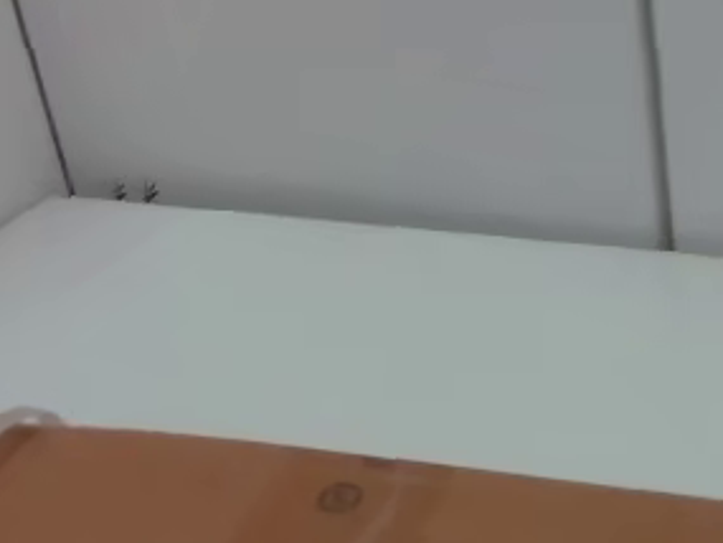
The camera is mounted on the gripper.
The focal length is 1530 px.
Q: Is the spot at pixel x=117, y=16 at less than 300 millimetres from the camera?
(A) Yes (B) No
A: (B)
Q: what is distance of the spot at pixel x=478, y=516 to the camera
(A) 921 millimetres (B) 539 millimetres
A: (B)
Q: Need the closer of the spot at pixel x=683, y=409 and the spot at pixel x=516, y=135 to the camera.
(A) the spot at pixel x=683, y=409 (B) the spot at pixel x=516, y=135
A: (A)
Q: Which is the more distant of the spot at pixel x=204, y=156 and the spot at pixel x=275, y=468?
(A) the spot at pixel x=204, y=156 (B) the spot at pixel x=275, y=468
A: (A)
